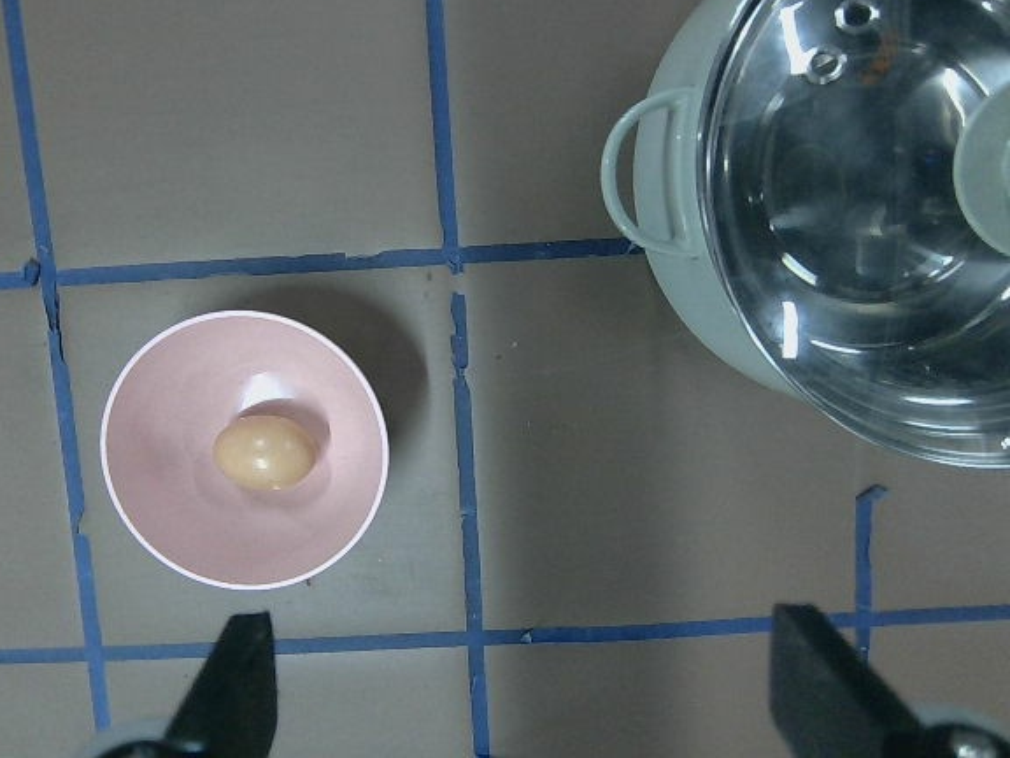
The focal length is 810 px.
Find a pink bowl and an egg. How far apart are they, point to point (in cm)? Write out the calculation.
Pink bowl: pixel (225, 364), depth ≈ 46.8 cm
Egg: pixel (263, 451), depth ≈ 44.4 cm
Gap in the image plane ≈ 5.5 cm
Depth gap = 46.8 - 44.4 = 2.4 cm
Straight-line distance = sqrt(gap in the image plane^2 + depth gap^2) = sqrt(5.5^2 + 2.4^2) = 6.0 cm
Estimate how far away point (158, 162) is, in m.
0.47
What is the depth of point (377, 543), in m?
0.50
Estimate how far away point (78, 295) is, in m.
0.48
